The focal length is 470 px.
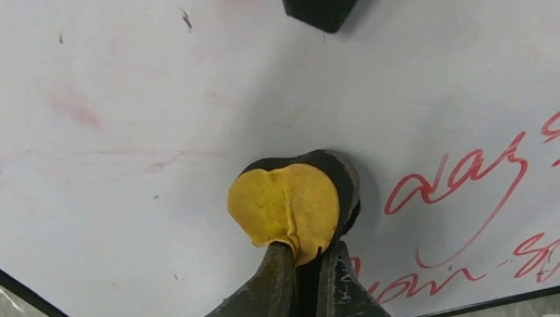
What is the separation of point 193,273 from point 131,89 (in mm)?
81

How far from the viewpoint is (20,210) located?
0.154 m

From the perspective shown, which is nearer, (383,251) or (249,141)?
(249,141)

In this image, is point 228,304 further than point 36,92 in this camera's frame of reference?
No

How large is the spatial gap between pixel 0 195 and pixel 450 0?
0.139 m

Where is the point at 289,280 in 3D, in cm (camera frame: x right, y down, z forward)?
(0.2, 2.7, 10.3)

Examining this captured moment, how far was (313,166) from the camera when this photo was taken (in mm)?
123

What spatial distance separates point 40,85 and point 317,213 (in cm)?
7.6

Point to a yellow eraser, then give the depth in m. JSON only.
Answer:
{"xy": [288, 202], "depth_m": 0.125}

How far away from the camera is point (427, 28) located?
0.112 meters

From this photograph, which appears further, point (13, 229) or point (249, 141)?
point (13, 229)

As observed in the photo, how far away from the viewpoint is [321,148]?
0.137 metres

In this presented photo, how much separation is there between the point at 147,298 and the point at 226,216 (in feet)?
0.197

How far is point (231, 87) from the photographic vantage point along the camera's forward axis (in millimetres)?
124

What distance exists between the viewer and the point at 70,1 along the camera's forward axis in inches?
4.34

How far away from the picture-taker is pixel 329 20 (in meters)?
0.106

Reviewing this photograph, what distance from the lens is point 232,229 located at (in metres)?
0.162

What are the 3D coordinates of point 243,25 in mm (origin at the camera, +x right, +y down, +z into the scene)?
(-8, -31, 113)
